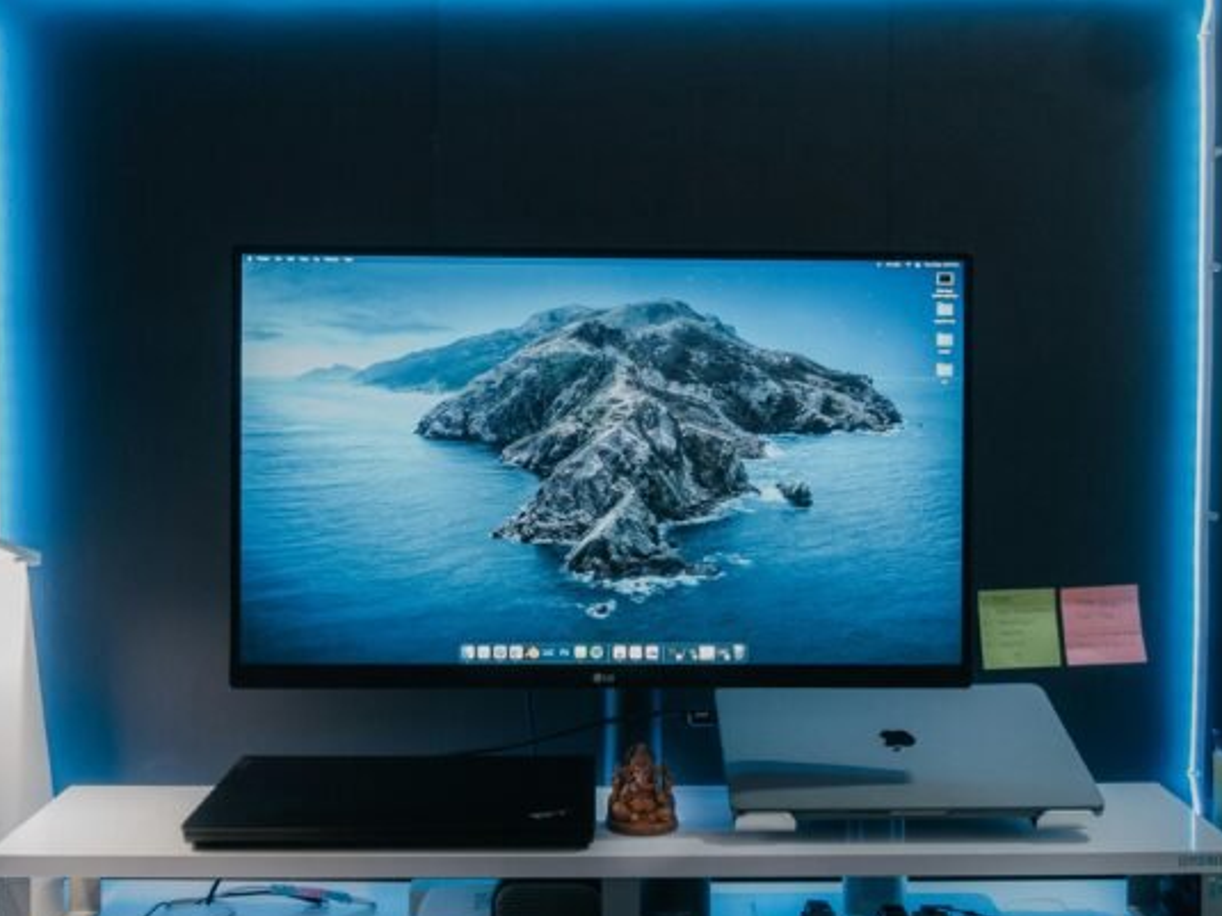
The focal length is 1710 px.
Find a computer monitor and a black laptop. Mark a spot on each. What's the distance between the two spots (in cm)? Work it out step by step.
Computer monitor: pixel (604, 467), depth ~ 142.7 cm
Black laptop: pixel (403, 805), depth ~ 139.4 cm
Gap across the image ~ 32.0 cm
Depth gap = 142.7 - 139.4 = 3.3 cm
Distance = sqrt(gap across the image**2 + depth gap**2) = sqrt(32.0**2 + 3.3**2) = 32.2 cm
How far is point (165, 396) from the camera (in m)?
1.65
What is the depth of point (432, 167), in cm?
164.9
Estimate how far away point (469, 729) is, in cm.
165.1
